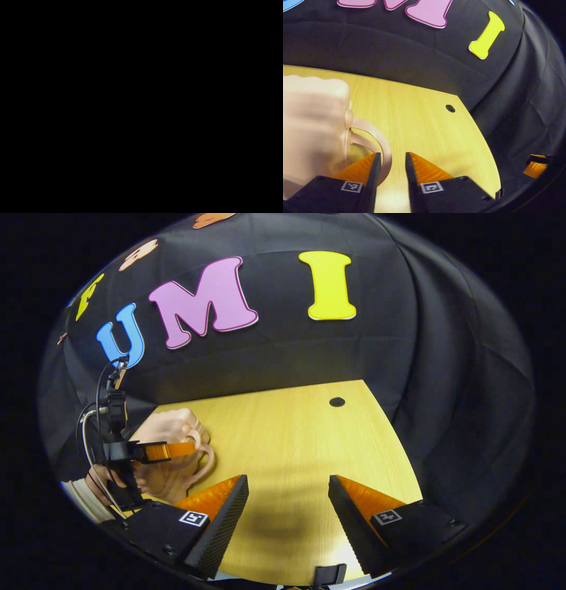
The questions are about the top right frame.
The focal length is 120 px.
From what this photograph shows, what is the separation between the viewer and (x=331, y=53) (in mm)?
312

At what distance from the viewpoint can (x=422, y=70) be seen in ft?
1.760

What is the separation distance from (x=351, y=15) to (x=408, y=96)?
0.444 meters

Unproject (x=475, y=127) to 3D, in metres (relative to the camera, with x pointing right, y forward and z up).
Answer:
(0.289, 0.605, -0.127)

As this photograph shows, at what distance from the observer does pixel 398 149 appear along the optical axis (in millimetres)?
319

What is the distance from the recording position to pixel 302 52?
23.1 centimetres

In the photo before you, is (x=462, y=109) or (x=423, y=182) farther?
(x=462, y=109)

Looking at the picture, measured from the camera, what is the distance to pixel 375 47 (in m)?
0.364

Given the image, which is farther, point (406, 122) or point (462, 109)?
point (462, 109)

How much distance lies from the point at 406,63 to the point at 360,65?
203 millimetres

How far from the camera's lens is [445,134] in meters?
0.458

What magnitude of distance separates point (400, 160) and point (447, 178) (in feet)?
0.835

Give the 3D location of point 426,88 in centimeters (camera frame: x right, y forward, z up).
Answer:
(1.5, 65.9, 11.5)

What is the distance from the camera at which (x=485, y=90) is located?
789mm

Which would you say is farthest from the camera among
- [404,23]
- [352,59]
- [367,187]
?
[352,59]

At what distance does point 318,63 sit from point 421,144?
567mm

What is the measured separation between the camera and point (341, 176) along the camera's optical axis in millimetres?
65

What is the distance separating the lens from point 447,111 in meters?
0.586

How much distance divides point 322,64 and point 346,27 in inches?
9.33

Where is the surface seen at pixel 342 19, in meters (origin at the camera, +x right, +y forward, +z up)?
(-0.238, 0.211, 0.324)

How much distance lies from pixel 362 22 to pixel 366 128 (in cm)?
38.1

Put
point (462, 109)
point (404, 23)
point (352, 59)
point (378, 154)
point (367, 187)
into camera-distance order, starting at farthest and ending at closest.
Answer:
point (462, 109) → point (352, 59) → point (404, 23) → point (378, 154) → point (367, 187)

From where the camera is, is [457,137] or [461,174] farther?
[457,137]
